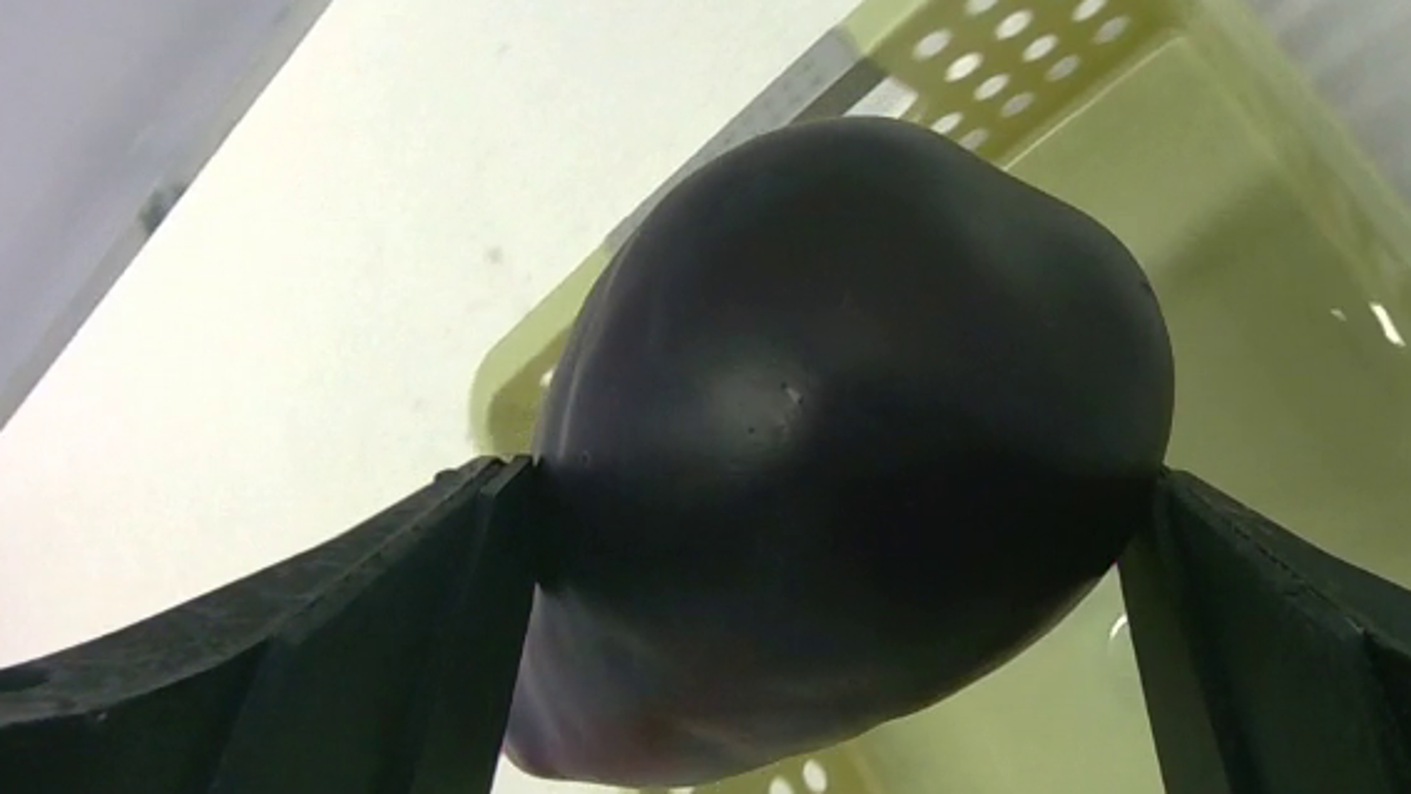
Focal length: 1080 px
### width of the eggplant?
7.6 cm.

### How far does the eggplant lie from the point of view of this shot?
11.3 cm.

